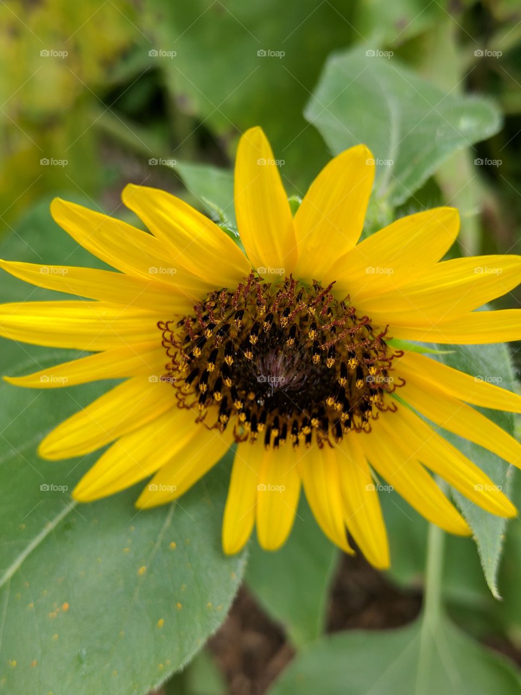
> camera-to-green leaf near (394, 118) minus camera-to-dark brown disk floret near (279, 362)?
The green leaf near (394, 118) is 3.6 centimetres farther back.
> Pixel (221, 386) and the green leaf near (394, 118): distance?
roughly 7.9 centimetres
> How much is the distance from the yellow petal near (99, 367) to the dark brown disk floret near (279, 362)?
Somewhere around 3.4 centimetres.
